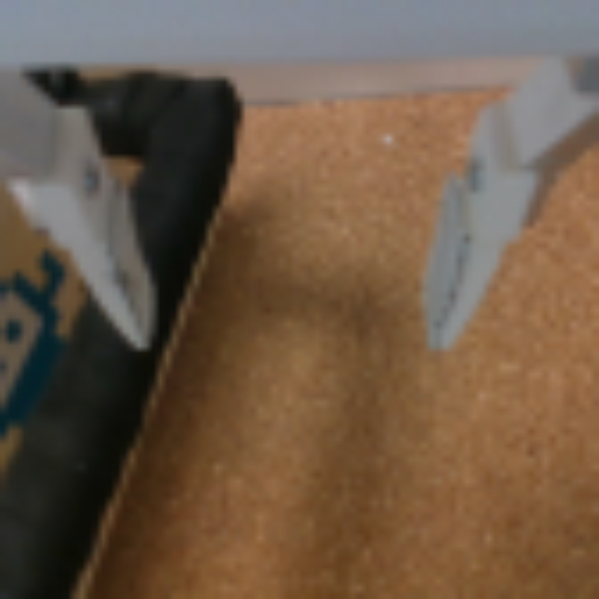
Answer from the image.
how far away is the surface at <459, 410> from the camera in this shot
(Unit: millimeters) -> Around 349 mm.
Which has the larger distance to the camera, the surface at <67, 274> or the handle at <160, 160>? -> That would be the surface at <67, 274>.
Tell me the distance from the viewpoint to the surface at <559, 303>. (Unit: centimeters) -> About 36.5 cm from the camera.
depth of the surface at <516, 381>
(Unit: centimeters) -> 34.9 cm, roughly.
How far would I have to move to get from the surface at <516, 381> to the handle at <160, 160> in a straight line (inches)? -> 7.7 in or so.
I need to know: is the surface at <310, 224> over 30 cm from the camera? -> yes
